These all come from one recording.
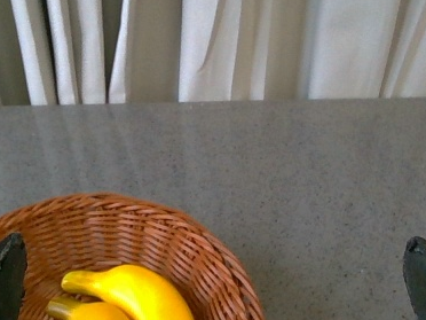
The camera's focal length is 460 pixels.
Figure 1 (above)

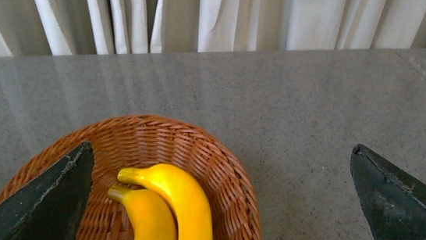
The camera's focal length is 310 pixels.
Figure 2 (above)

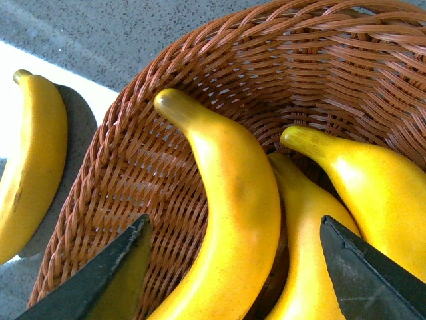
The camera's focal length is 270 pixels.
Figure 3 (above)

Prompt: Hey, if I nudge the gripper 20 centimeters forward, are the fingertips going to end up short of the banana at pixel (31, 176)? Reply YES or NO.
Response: NO

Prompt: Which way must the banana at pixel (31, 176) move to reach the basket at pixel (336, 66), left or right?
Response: Right

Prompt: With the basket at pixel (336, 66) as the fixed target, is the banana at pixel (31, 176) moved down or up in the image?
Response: Up

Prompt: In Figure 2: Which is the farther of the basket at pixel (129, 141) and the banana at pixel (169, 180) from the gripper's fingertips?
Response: The basket

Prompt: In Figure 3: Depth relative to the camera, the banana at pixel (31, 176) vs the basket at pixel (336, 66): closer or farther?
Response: Farther

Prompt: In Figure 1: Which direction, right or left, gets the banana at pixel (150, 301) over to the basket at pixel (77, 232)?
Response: Left

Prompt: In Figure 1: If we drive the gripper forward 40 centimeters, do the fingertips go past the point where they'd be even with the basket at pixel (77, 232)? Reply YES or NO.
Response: YES

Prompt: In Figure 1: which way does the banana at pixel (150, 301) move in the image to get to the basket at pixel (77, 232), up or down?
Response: Up

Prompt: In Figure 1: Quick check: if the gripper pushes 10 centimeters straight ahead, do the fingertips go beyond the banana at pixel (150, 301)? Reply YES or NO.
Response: NO

